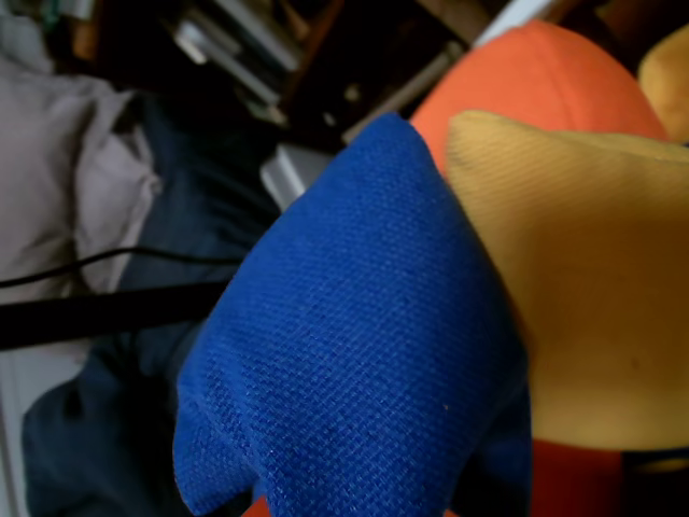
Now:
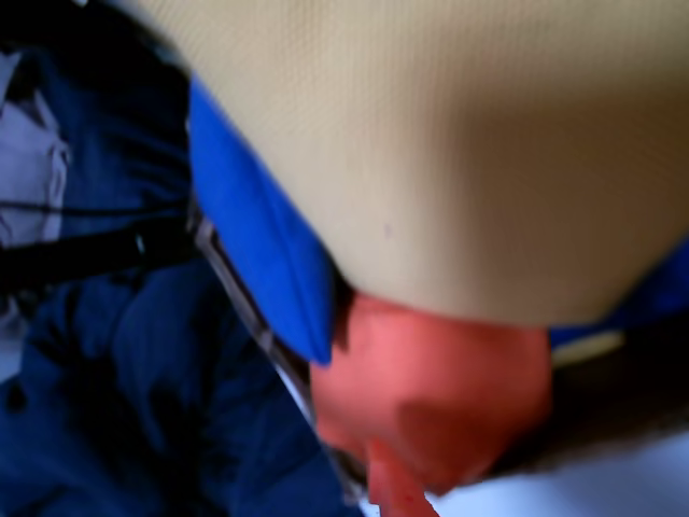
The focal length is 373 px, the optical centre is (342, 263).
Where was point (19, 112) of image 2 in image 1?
[120, 143]
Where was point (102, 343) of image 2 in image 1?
[159, 363]
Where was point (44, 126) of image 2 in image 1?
[140, 158]
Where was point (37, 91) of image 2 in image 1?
[138, 126]
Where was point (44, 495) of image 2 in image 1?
[77, 503]
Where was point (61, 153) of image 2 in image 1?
[151, 184]
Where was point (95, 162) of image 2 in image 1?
[181, 197]
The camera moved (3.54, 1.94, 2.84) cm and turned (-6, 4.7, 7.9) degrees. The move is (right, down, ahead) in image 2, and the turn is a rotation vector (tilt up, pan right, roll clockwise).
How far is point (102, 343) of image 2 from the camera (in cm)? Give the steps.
Same point in image 1: (159, 363)
Lens distortion: small
With the camera's turn undone = (159, 363) rotated by (6, -4.7, -7.9) degrees = (138, 352)
Shift in x = 138 - 102 = 36 px
Pixels from centre = 138 - 342 = -204 px
Depth = (focal length · move right - pixels from centre · move ahead) / shift = (373 · 3.54 - (-204) · 2.84) / 36 = (1320.42 - (-579.36)) / 36 = 1899.78 / 36 = 52.8 cm
